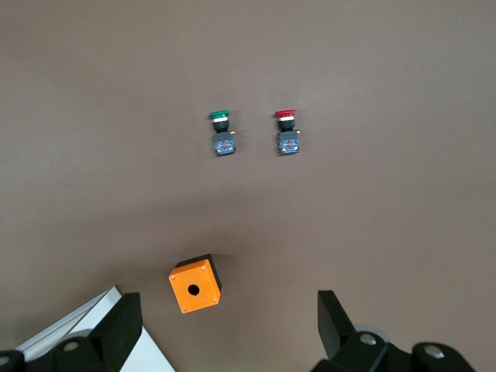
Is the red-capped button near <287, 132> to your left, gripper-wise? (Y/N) N.
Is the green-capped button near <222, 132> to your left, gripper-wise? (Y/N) Y.
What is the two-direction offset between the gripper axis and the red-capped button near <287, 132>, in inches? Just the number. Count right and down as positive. 3.2, -4.5
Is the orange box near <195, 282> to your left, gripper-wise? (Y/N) Y.
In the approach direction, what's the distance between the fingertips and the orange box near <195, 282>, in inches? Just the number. 14.4
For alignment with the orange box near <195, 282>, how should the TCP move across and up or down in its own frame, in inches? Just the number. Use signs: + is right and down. -3.3, 6.2
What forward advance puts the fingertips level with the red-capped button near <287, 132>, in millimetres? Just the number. 389
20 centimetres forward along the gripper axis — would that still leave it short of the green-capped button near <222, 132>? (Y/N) Y.
